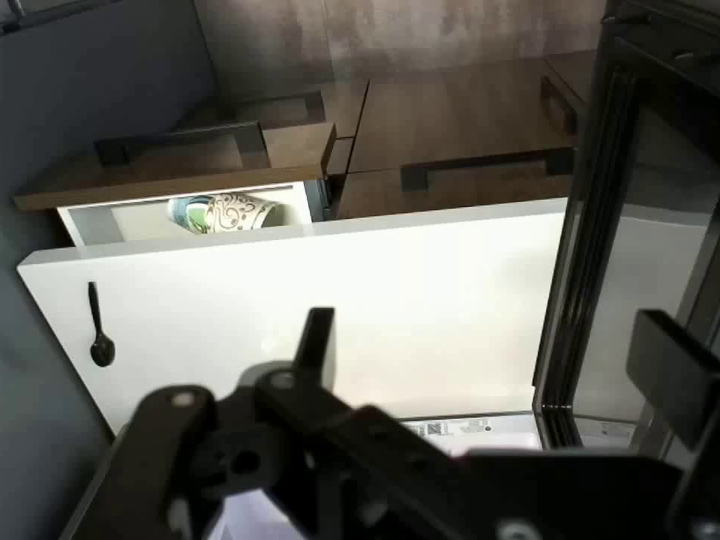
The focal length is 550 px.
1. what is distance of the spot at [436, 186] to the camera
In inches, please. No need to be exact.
The spot at [436, 186] sits about 27 inches away.
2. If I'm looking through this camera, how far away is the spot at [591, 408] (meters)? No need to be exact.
The camera is 0.60 meters from the spot at [591, 408].
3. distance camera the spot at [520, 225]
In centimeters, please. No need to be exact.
Approximately 59 centimeters.
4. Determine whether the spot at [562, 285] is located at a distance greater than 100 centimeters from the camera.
no
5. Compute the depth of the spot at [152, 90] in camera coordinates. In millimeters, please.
I'd estimate 1086 millimeters.
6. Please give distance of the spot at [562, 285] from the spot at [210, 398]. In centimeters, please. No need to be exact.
53 centimeters
